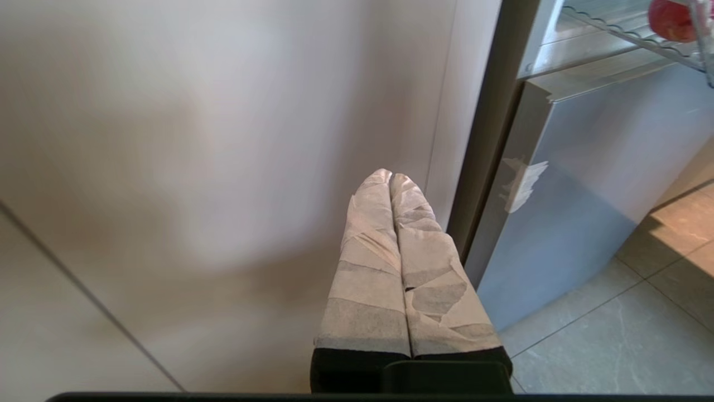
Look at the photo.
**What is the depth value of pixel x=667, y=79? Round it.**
0.53 m

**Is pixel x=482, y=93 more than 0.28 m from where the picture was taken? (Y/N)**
Y

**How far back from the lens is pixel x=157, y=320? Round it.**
0.52 m

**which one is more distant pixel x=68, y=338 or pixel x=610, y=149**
pixel x=610, y=149

